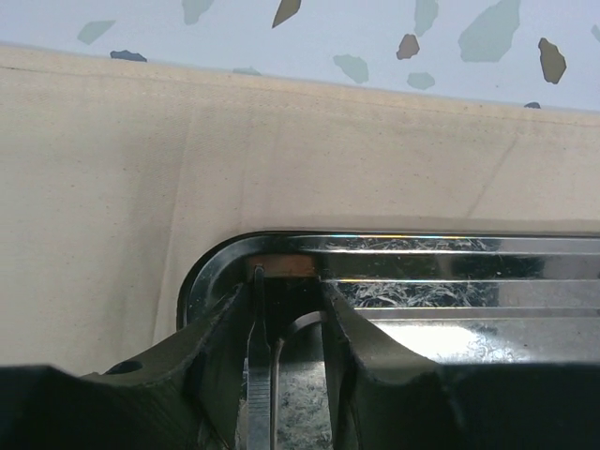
the surface at 525,283 z-depth - 15.9cm
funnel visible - NO
thin silver instrument (x, y) - 259,376
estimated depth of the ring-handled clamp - not in frame
